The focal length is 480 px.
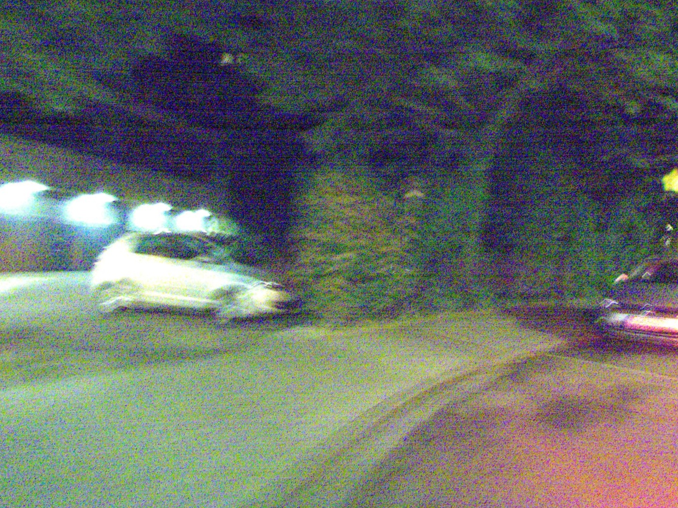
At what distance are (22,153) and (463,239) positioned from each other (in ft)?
38.8

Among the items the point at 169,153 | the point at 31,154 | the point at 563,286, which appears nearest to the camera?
the point at 563,286

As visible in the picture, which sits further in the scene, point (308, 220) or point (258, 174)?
point (258, 174)

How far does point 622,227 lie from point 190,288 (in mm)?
13488

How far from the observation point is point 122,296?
9.36 meters

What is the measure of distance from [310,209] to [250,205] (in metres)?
13.5

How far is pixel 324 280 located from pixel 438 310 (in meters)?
2.57

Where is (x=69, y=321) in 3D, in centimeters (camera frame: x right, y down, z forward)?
(-462, 111, 848)

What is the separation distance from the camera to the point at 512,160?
10.8 meters

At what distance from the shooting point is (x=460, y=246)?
1021 cm

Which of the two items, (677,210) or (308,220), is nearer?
(308,220)

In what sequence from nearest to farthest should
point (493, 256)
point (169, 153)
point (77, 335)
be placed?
point (77, 335), point (493, 256), point (169, 153)

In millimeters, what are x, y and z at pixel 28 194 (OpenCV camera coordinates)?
(-9016, -1690, 14343)

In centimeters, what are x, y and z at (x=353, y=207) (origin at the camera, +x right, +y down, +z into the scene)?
(23, -70, 744)

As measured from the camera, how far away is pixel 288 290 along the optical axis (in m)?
8.56

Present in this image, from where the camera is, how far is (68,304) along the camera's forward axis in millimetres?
10115

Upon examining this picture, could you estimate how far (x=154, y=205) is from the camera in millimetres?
17929

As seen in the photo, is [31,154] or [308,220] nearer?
[308,220]

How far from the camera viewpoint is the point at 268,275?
8.45m

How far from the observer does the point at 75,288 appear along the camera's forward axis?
12180 mm

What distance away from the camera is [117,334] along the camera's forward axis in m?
7.38

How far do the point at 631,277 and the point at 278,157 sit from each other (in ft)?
51.1

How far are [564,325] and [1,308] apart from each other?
10.5 metres
